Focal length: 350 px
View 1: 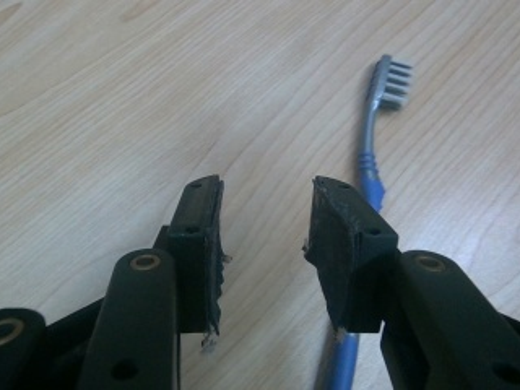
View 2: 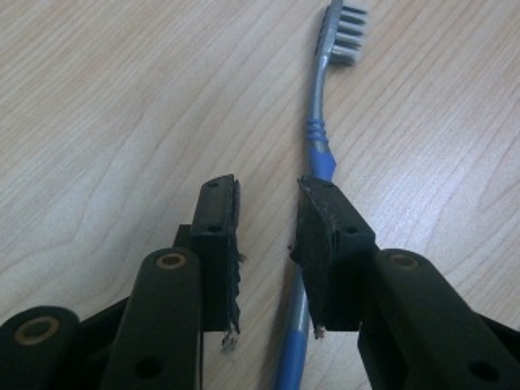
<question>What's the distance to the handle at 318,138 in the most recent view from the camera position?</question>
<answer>14.1cm.</answer>
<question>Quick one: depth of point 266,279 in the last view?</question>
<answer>14.1cm.</answer>
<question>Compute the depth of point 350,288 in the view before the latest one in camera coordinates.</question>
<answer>8.0cm.</answer>
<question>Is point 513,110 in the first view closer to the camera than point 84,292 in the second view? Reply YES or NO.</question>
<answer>NO.</answer>
